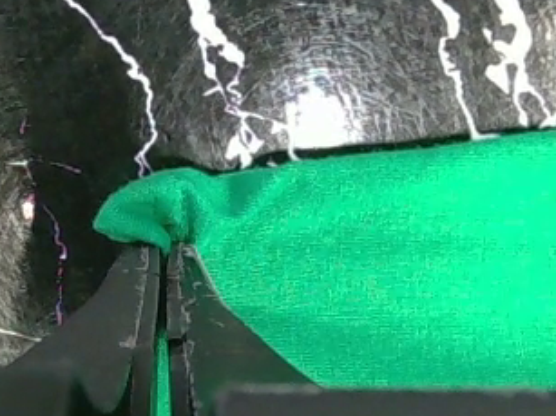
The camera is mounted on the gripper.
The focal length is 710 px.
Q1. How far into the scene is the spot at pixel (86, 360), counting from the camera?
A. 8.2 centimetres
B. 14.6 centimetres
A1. A.

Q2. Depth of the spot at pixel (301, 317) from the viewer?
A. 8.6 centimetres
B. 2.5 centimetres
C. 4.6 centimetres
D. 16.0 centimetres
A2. D.

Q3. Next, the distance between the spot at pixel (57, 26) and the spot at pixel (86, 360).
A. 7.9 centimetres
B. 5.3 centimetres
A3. A.

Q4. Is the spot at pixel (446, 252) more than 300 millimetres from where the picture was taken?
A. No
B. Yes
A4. A.

